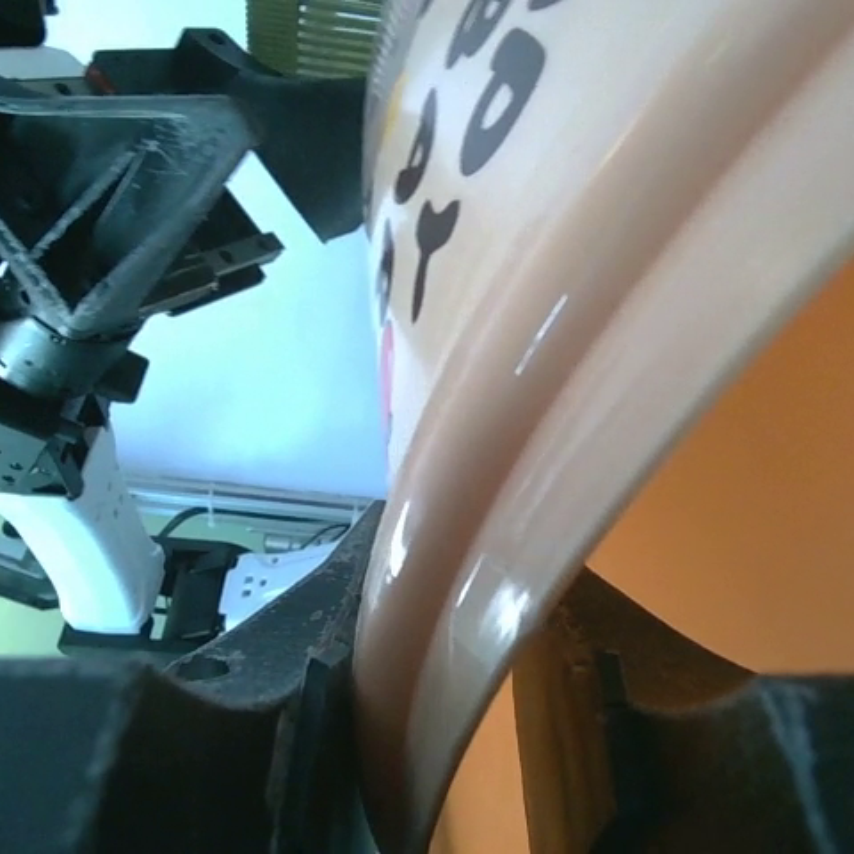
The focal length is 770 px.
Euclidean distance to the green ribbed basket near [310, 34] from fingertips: 264 millimeters
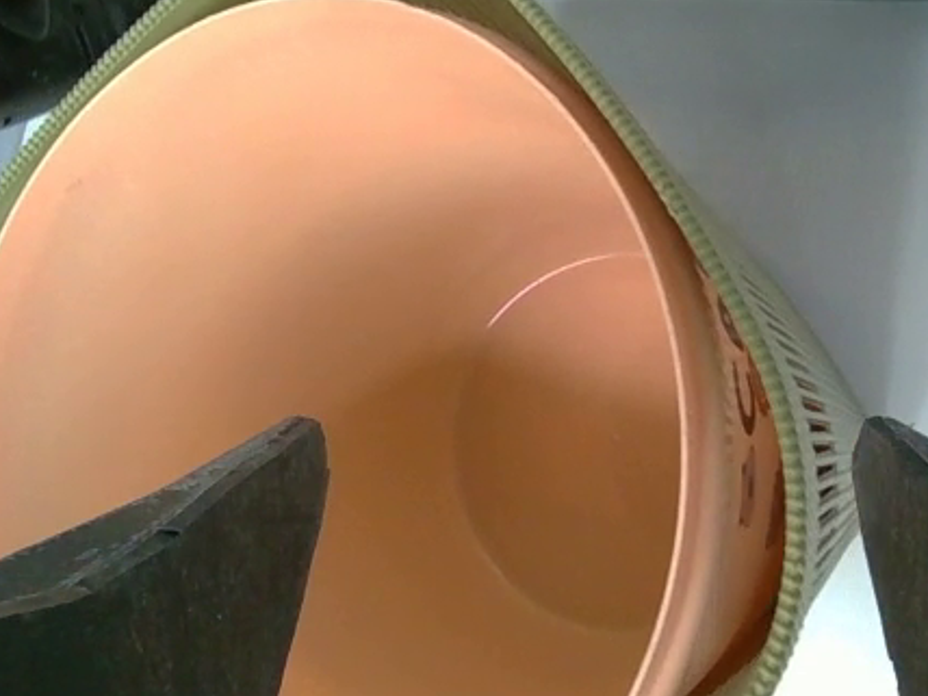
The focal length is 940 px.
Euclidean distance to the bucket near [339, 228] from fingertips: 245 millimeters
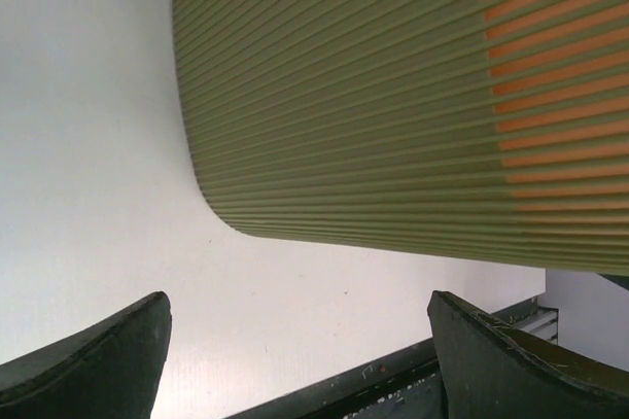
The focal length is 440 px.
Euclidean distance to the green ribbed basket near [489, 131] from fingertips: 82 millimeters
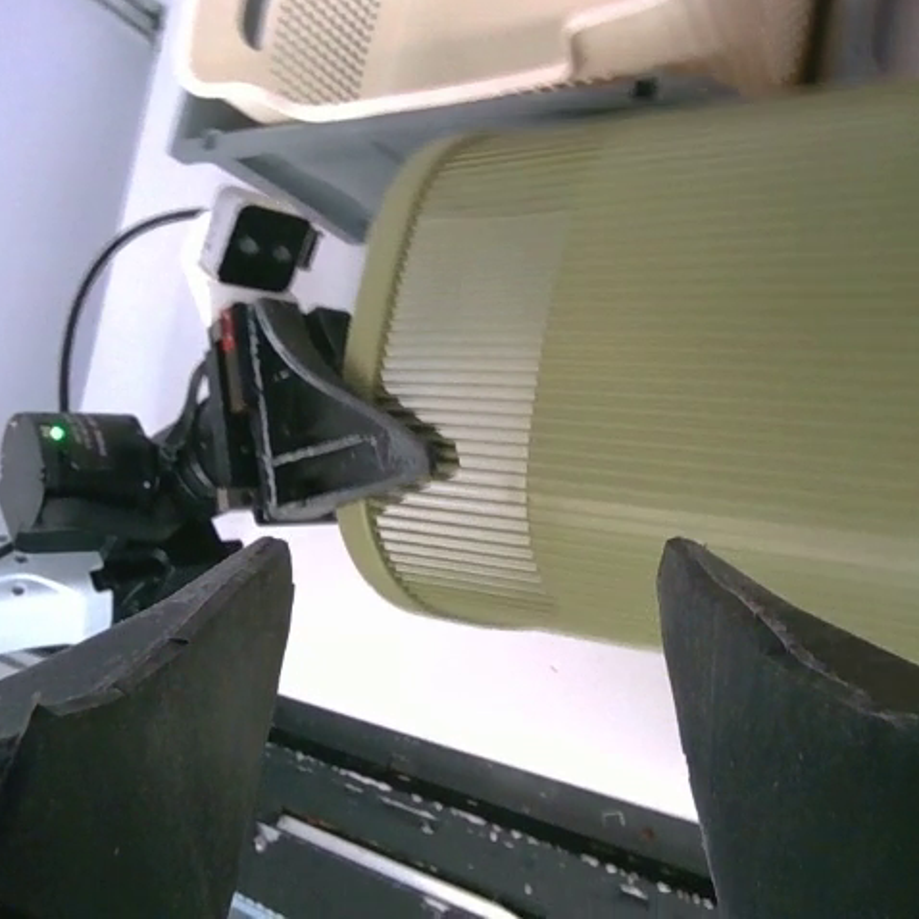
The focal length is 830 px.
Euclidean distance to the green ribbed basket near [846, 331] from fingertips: 156 millimeters
